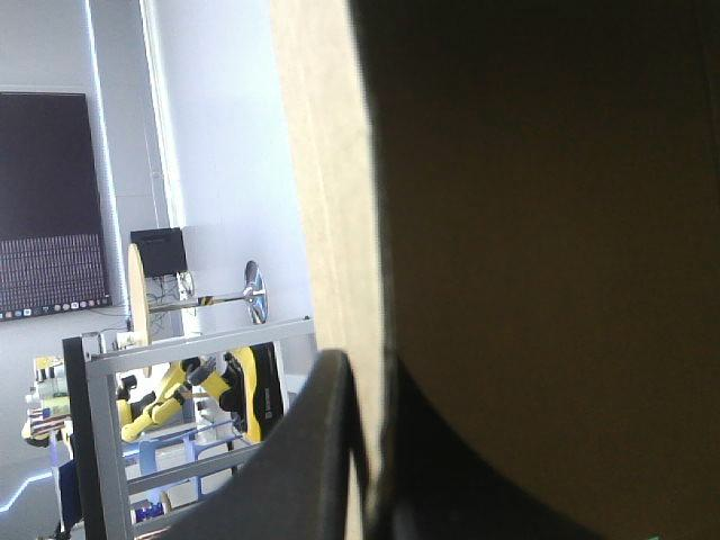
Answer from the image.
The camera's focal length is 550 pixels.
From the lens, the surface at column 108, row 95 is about 3720 mm away.
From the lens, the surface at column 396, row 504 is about 65 mm away.
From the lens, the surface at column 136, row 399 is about 3060 mm away.
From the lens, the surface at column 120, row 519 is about 1376 mm away.
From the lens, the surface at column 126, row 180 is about 3737 mm away.
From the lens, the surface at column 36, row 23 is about 3566 mm away.
